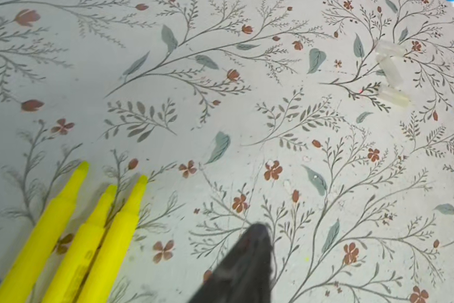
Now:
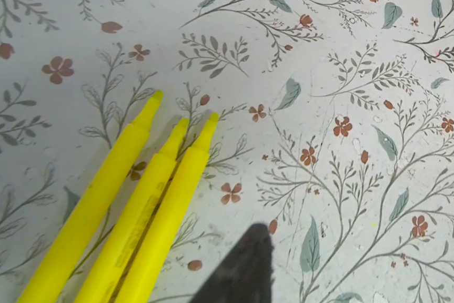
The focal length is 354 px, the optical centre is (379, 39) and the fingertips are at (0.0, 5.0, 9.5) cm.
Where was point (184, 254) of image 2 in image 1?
out of view
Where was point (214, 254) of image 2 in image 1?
out of view
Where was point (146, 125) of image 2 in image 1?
[72, 197]
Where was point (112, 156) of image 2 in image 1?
[36, 233]
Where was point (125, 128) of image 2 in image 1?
[49, 203]
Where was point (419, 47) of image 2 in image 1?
[343, 86]
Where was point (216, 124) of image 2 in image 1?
[145, 186]
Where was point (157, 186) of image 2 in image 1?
[85, 256]
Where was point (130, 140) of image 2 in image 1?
[55, 214]
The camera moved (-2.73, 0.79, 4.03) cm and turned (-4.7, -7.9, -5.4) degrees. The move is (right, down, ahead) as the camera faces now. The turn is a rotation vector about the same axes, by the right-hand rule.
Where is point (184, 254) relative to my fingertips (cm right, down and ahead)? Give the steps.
Same point in image 1: out of view, so can't triangulate
Depth by eye ~ 21.3 cm
Right of the camera ~ -11.7 cm
Down from the camera ~ 12.1 cm
From the fingertips = (right, down, depth) - fingertips = (-11.7, 12.1, 21.3) - (0.0, 5.0, 9.5) = (-11.7, 7.1, 11.8) cm
Between the fingers? no
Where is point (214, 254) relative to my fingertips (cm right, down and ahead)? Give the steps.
Same point in image 1: out of view, so can't triangulate
Depth by eye ~ 21.8 cm
Right of the camera ~ -10.1 cm
Down from the camera ~ 12.4 cm
From the fingertips = (right, down, depth) - fingertips = (-10.1, 12.4, 21.8) - (0.0, 5.0, 9.5) = (-10.1, 7.4, 12.3) cm
Between the fingers? no
